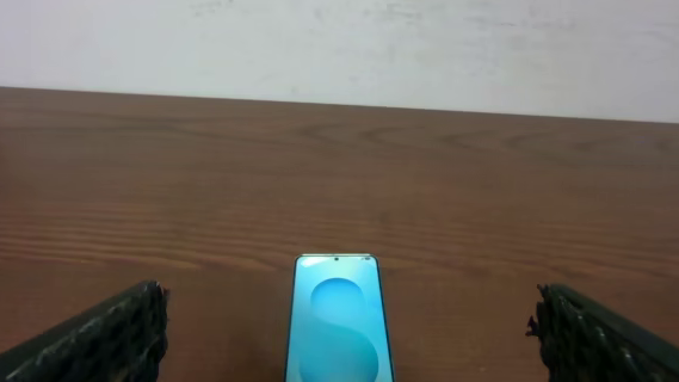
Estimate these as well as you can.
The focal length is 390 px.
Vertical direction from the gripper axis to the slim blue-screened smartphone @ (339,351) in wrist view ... down
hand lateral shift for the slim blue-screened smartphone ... 0.7 cm left
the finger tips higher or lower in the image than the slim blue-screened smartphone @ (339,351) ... higher
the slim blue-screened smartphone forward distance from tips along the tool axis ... 10.5 cm
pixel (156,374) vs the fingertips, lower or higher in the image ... lower
